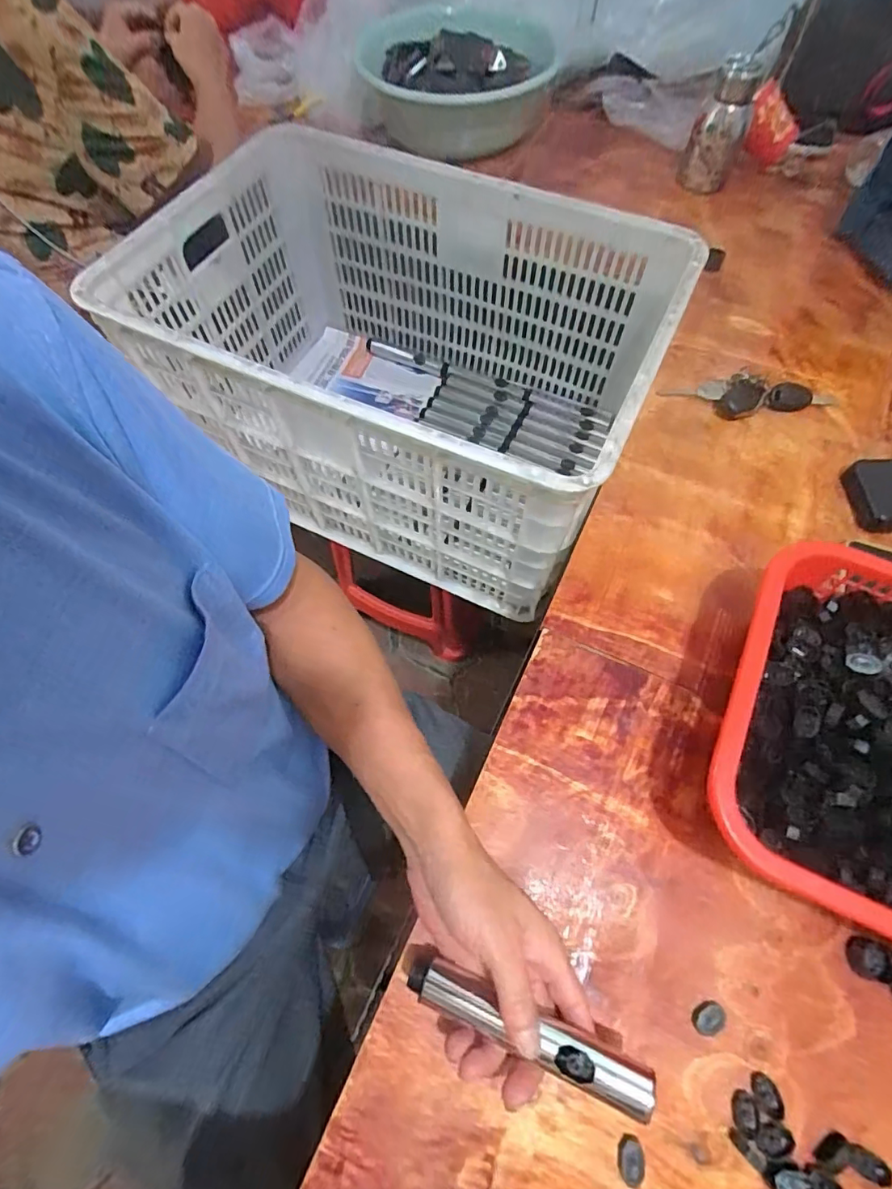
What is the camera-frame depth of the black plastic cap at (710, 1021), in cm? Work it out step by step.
Opposite edges: (709, 1000), (709, 1037)
Actual span across the line of sight ≈ 2.5 cm
Span in the image = 1037 - 1000 = 37 px
Focal length ≈ 520 px
Distance from the camera = focal length × actual span / span in the image = 520 × 2.5 / 37 = 35.1 cm
